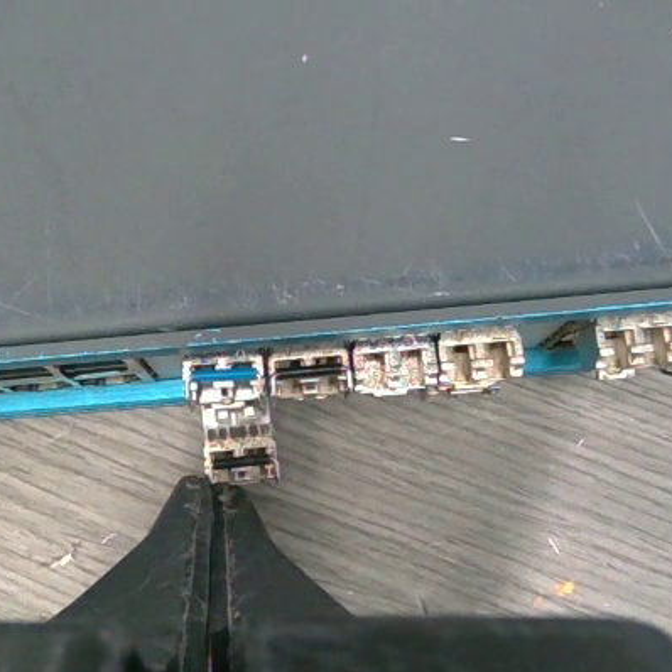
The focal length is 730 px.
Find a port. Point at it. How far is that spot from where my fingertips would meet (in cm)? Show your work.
Where the fingertips would meet: pixel (213, 503), depth ≈ 14.9 cm
Port: pixel (397, 362), depth ≈ 12.2 cm
Ahead = object depth - fingertip depth = 12.2 - 14.9 = -2.7 cm
Right of the fingertips ≈ 3.1 cm
Down from the fingertips ≈ -2.7 cm
Straight-line distance = √(ahead² + right² + down²) = √((-2.7)² + 3.1² + (-2.7)²) = 4.9 cm
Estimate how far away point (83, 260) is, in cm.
11.7
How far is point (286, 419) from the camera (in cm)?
15.4
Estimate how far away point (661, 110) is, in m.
0.113
